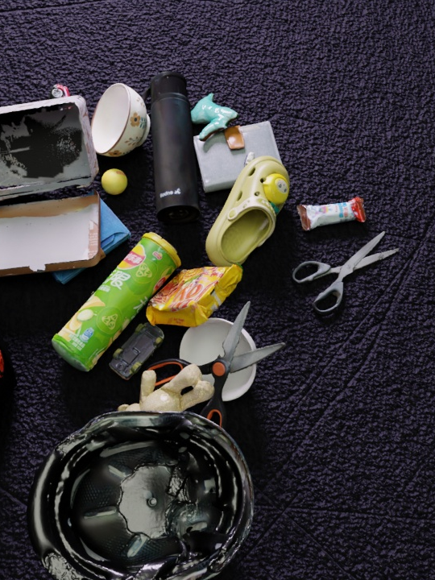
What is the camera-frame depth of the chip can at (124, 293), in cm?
107.2
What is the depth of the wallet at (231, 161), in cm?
117.4
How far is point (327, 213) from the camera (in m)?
1.133
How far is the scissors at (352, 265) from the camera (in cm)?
112.3
